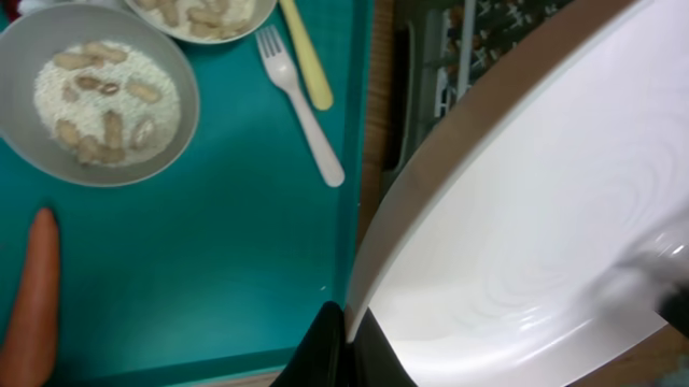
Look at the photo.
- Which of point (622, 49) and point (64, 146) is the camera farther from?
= point (64, 146)
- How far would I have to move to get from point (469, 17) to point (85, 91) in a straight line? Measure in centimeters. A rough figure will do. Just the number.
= 31
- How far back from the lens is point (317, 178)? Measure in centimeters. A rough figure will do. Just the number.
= 35
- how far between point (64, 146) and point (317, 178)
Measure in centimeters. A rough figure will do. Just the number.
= 20
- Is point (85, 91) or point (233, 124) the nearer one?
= point (85, 91)
